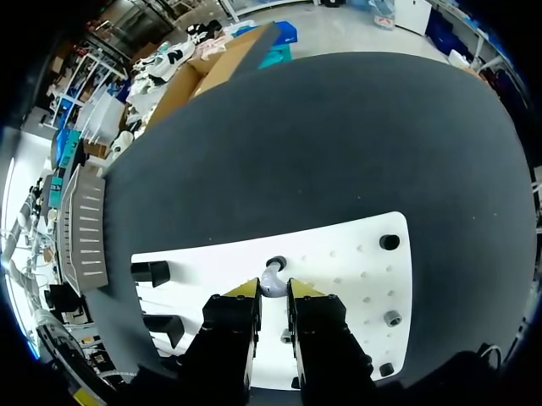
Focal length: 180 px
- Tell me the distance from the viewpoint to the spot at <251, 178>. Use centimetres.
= 14.7
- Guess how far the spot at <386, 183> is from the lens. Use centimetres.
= 11.8
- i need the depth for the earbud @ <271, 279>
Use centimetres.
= 8.6
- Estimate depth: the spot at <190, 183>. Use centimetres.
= 16.5
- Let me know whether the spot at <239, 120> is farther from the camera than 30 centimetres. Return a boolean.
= False
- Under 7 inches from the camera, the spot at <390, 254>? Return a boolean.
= True
